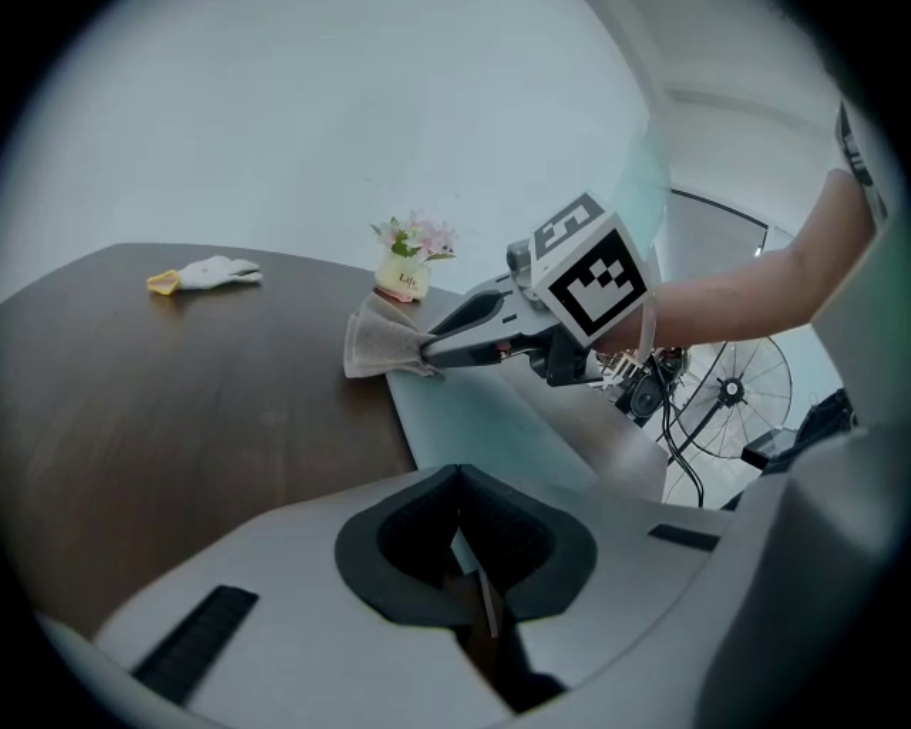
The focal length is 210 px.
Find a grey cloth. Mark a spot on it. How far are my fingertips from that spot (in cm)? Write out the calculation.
Where the fingertips would meet: pixel (472, 461), depth ≈ 11.0 cm
Grey cloth: pixel (385, 341), depth ≈ 19.0 cm
Ahead = object depth - fingertip depth = 19.0 - 11.0 = 8.0 cm
Right of the fingertips ≈ -7.4 cm
Down from the fingertips ≈ -7.4 cm
Straight-line distance = √(ahead² + right² + down²) = √(8.0² + (-7.4)² + (-7.4)²) = 13.2 cm
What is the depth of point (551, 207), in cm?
80.8
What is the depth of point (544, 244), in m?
0.131
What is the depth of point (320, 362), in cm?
19.1
